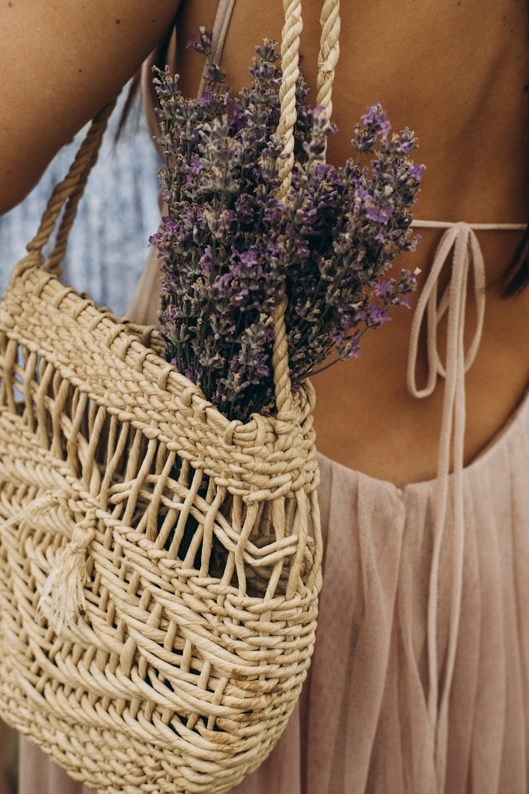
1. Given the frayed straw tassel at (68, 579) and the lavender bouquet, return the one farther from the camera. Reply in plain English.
Between the frayed straw tassel at (68, 579) and the lavender bouquet, the object deeper in the scene is the frayed straw tassel.
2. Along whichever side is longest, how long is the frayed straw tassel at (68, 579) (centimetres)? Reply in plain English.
The actual length of the frayed straw tassel at (68, 579) is close to 8.5 centimeters.
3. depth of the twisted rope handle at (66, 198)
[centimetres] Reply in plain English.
The z-distance from the camera to the twisted rope handle at (66, 198) is 66.0 centimeters.
